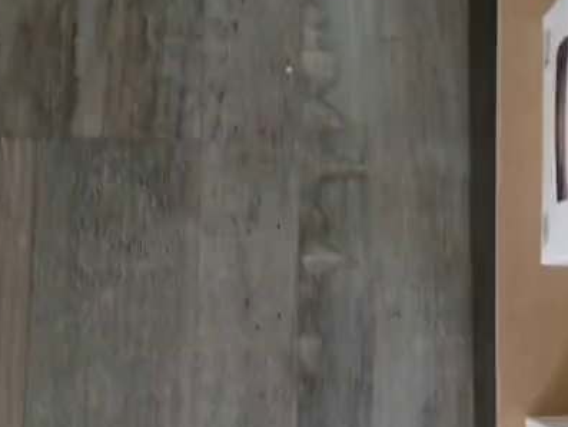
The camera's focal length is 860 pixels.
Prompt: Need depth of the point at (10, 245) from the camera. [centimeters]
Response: 47.0

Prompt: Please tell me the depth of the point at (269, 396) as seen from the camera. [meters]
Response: 0.461

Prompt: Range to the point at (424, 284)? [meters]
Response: 0.468

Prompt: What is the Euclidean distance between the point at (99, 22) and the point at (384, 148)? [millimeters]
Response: 173

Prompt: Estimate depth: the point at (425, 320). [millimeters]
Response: 466

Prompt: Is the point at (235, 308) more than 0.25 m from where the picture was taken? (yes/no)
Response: yes

